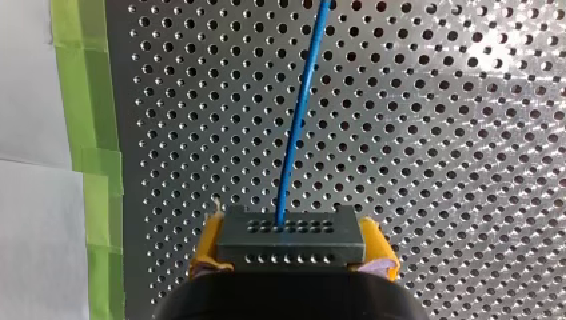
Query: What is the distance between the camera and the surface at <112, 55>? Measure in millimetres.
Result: The surface at <112, 55> sits about 361 mm away.
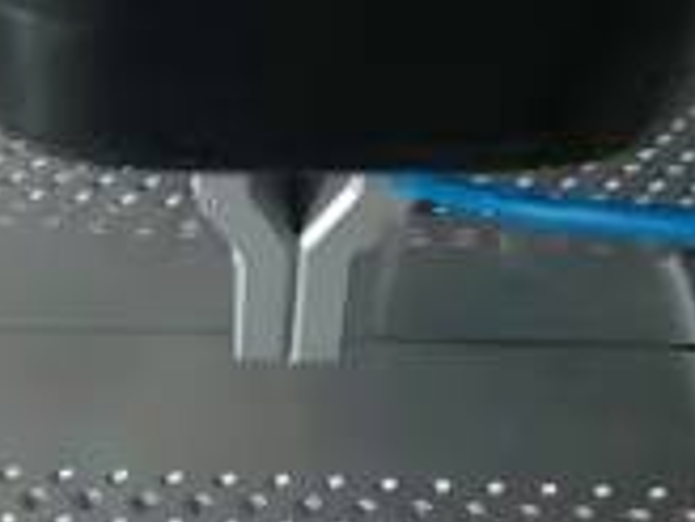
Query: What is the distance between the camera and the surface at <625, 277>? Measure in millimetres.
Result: The surface at <625, 277> sits about 568 mm away.
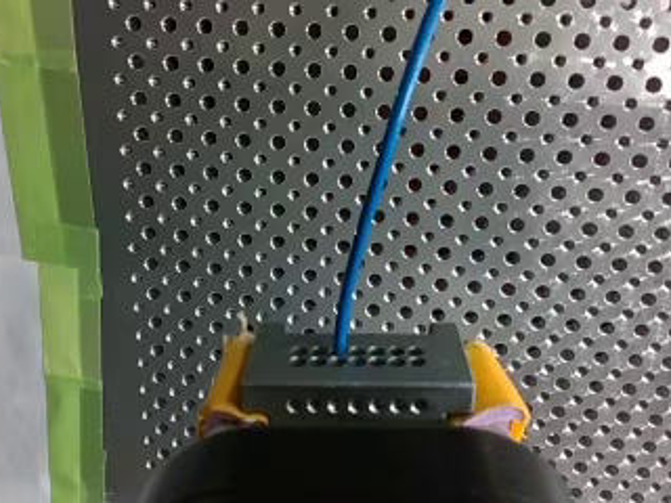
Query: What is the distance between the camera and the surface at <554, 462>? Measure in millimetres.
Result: The surface at <554, 462> sits about 408 mm away.
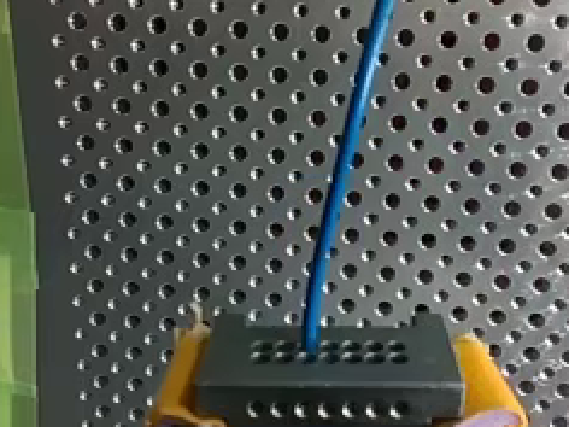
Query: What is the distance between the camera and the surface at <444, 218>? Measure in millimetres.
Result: The surface at <444, 218> sits about 369 mm away.
